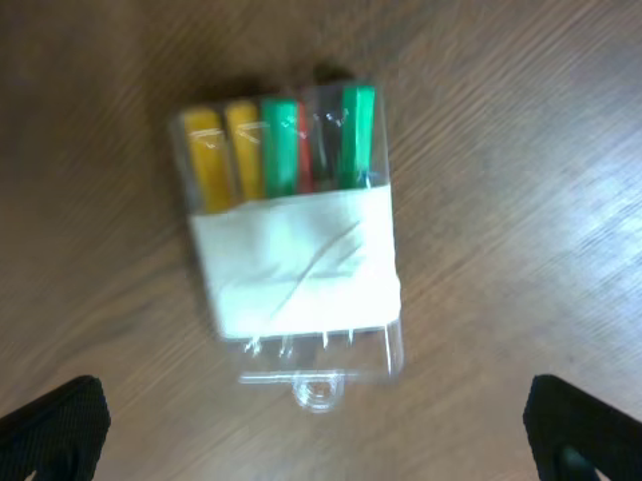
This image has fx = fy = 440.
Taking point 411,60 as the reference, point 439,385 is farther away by 1.9 inches.
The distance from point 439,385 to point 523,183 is 3.8 inches.
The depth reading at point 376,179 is 5.8 inches.
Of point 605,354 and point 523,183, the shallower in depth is point 523,183.
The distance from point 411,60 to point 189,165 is 3.6 inches.
